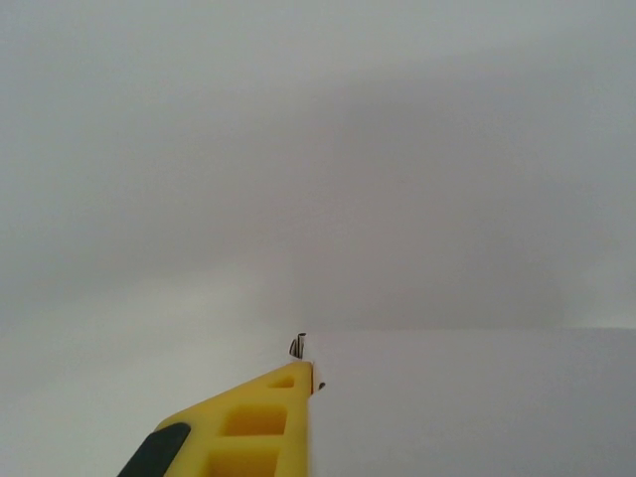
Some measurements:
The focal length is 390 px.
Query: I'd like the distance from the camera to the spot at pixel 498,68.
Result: I'd estimate 28.7 centimetres.
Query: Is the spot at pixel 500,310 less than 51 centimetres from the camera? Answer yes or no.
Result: Yes.
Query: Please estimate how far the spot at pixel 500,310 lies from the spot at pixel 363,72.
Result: About 19.1 centimetres apart.
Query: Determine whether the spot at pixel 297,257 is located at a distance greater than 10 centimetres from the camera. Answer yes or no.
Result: Yes.
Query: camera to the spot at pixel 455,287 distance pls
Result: The spot at pixel 455,287 sits about 24.9 centimetres away.
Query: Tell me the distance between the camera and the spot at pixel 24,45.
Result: Around 28.9 centimetres.
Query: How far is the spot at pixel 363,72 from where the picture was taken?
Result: About 28.6 centimetres from the camera.
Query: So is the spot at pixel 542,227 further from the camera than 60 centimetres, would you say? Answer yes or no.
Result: No.
